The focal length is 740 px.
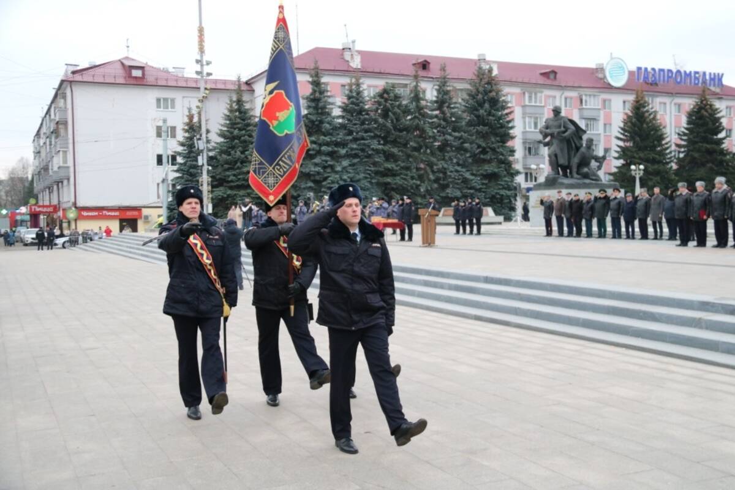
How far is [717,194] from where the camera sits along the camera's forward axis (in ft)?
60.6

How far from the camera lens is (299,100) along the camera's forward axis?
23.5 ft

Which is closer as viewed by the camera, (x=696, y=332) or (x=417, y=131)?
(x=696, y=332)

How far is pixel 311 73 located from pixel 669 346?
1771 inches

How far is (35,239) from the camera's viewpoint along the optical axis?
57.5 m

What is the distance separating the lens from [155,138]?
66.8 m

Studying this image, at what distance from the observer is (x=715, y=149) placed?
182 feet

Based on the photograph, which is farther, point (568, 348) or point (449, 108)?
point (449, 108)

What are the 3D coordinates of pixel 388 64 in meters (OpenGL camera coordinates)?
(1.91, 16.75, -68.81)

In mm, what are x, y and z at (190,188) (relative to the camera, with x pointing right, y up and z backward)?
(-1417, 453, -5922)

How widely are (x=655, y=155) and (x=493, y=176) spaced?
1340cm

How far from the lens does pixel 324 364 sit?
650cm

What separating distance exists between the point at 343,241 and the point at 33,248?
51484mm

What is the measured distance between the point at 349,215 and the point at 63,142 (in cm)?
6602

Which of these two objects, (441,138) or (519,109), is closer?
(441,138)

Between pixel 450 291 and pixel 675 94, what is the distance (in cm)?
7361

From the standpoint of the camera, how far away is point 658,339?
28.9ft

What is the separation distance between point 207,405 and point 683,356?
5.13 m

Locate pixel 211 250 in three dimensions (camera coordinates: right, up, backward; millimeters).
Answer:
(-1251, -42, -5922)

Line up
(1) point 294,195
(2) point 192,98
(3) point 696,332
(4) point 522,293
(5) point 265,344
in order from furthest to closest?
(2) point 192,98, (1) point 294,195, (4) point 522,293, (3) point 696,332, (5) point 265,344

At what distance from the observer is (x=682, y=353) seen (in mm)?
8188

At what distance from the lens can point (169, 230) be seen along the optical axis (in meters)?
6.22

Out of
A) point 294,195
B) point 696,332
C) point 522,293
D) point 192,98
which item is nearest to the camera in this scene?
point 696,332
